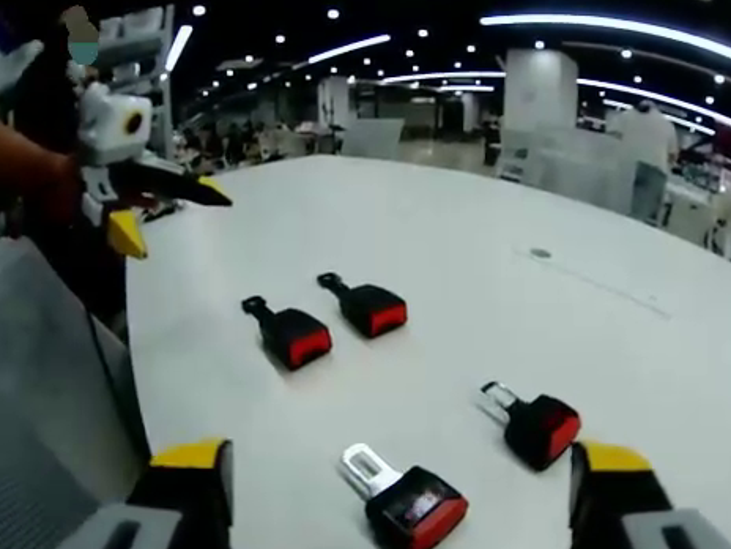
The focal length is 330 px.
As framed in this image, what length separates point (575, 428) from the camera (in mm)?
190

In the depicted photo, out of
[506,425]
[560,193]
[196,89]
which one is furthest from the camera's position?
[196,89]

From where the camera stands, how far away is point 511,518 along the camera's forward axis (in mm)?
159

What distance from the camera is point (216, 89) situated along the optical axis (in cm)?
539.6

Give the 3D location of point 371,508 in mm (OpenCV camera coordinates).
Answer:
(1, 134, 158)

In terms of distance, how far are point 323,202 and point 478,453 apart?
28.99 inches

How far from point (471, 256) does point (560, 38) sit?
5136 mm

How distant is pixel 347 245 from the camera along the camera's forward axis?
1.889 feet

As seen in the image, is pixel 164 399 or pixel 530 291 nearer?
pixel 164 399

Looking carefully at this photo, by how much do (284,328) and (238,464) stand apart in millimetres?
136

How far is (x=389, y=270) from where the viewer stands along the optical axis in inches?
19.03

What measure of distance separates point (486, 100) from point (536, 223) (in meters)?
5.803

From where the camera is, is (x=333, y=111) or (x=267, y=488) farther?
(x=333, y=111)

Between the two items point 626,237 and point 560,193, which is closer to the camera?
point 626,237

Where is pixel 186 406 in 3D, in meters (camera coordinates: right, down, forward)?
(-0.166, 0.116, 0.256)

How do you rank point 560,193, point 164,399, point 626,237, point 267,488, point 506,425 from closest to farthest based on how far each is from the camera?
1. point 267,488
2. point 506,425
3. point 164,399
4. point 626,237
5. point 560,193

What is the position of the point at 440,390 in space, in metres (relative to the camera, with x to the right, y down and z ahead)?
(0.065, 0.100, 0.272)

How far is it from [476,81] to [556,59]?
185.9 centimetres

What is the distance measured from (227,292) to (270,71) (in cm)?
675.8

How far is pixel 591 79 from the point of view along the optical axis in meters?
4.063

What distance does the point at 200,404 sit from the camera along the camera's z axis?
25.8 centimetres

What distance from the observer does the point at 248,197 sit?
963 mm

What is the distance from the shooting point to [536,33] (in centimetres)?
345.9
